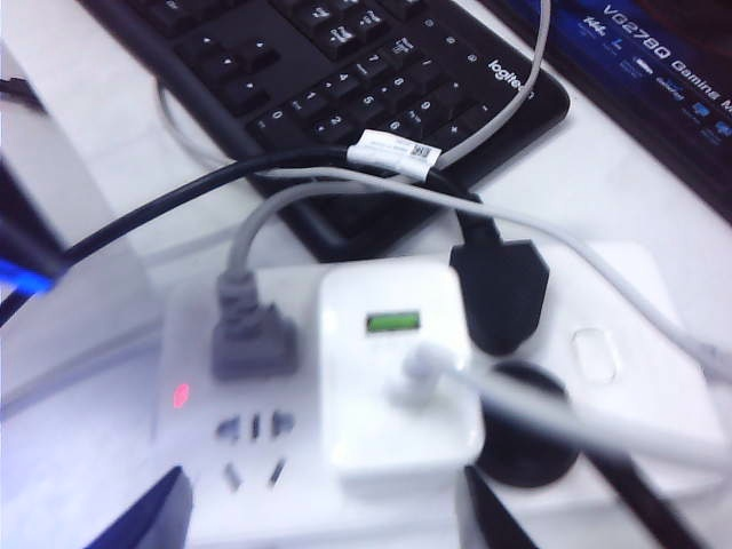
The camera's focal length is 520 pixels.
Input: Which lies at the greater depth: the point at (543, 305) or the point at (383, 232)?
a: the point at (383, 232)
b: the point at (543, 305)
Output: a
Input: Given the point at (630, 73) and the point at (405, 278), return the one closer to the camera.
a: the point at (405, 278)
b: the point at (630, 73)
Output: a
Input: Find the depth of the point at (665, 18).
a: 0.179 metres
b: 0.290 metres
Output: b
